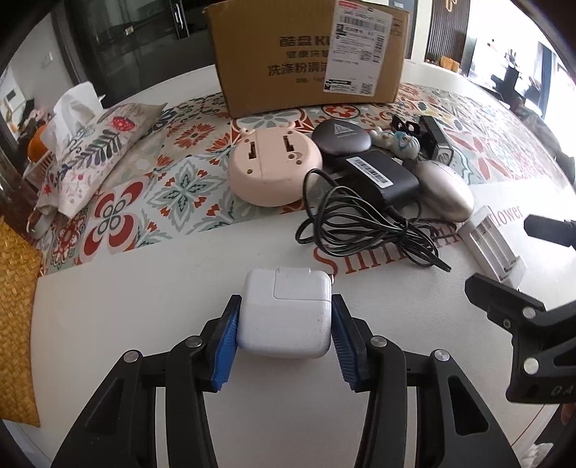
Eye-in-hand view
### What would you say the width of the white power adapter located at (284, 319) is, in inches?
About 1.7 inches.

### Which object lies further away from the lens, the white power adapter located at (284, 319) or the cardboard box located at (256, 62)?
The cardboard box.

### Compute the norm of the vector from the cardboard box located at (256, 62) to the white power adapter located at (284, 319). Measure in inches.
About 10.0 inches.

